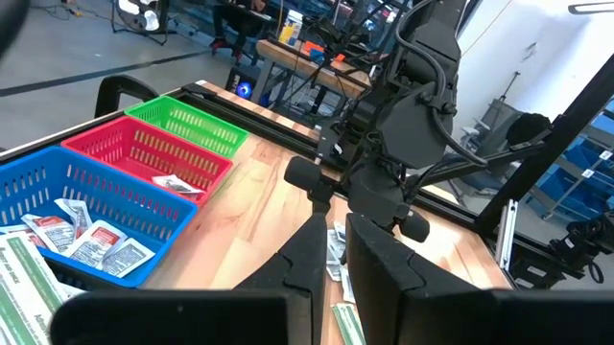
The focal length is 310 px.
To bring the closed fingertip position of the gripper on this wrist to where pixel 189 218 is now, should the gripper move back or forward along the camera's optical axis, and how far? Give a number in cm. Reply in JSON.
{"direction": "forward", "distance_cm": 18.3}

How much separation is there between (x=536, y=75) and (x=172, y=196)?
4.501m

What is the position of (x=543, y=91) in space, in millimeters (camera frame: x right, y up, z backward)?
(2765, 990, -3625)

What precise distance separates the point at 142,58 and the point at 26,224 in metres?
3.308

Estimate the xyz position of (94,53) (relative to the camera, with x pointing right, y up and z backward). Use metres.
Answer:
(-1.873, 1.068, -2.685)

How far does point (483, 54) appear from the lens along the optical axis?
3717mm

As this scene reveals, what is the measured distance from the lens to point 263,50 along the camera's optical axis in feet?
5.847

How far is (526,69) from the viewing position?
11.900 ft

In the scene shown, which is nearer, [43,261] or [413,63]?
[43,261]

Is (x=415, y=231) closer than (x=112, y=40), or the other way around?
(x=415, y=231)

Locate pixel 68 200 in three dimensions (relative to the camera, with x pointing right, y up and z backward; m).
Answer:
(-0.238, -0.025, -0.304)

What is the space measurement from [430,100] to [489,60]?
13.832 ft

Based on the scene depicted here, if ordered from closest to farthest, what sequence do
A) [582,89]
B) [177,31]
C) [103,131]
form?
[103,131], [582,89], [177,31]

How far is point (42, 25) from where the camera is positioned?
2731 mm

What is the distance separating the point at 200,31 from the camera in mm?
3854

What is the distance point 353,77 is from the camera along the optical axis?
6.399ft

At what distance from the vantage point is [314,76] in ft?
5.876

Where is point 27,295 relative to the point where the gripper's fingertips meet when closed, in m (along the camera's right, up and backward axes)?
(-0.183, -0.055, -0.079)

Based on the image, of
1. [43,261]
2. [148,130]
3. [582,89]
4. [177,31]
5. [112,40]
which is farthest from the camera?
[177,31]

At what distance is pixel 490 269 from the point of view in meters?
0.590

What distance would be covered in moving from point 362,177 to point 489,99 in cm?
421.7

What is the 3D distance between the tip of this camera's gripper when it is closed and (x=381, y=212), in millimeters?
224

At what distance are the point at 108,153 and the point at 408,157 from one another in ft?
1.158

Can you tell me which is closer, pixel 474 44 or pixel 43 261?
pixel 43 261

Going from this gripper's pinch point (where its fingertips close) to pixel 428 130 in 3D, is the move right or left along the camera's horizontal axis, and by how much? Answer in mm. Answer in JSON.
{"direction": "right", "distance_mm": 99}

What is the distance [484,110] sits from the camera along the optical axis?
387.1 cm

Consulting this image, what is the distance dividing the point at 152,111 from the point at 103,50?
3.059m
